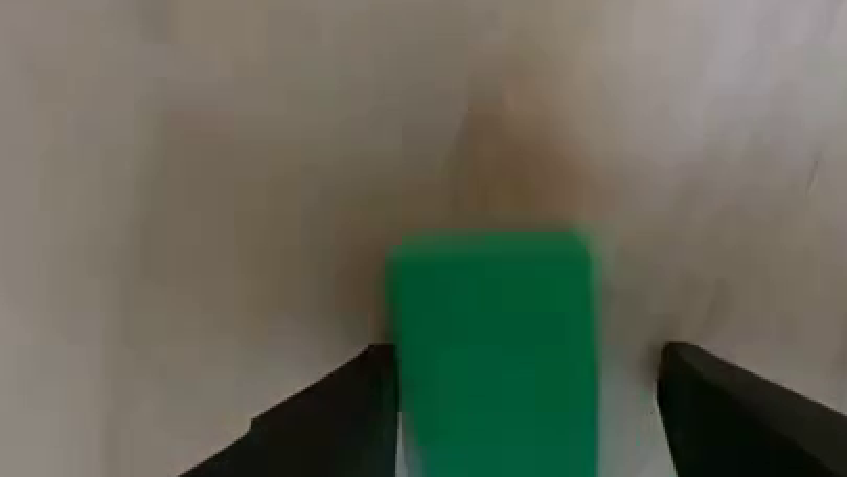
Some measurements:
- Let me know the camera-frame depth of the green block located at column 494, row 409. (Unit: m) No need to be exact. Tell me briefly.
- Roughly 0.11 meters.
